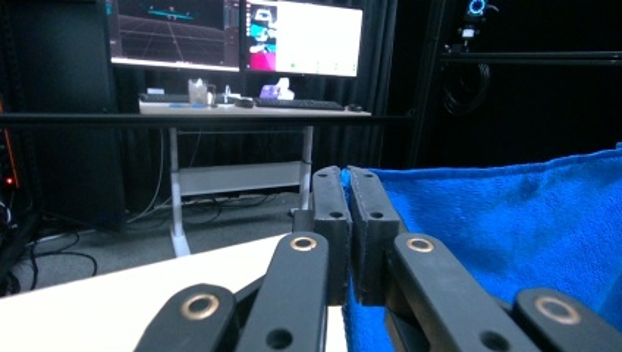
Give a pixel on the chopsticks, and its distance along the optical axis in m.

Chopsticks not found

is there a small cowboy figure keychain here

No

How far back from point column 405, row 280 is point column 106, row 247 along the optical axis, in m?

1.50

